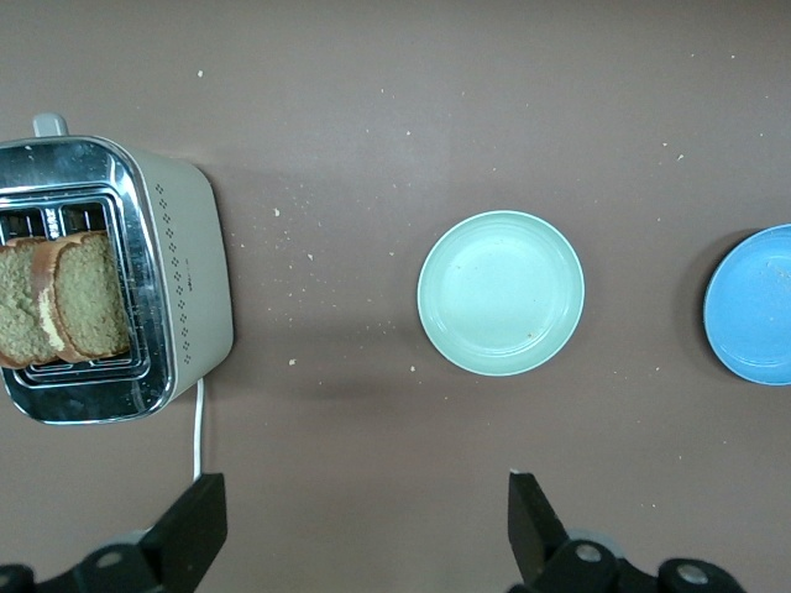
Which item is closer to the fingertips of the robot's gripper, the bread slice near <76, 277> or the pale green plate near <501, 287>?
The bread slice

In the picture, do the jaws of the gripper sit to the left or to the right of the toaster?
Right

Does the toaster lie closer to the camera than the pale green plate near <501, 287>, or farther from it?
Closer

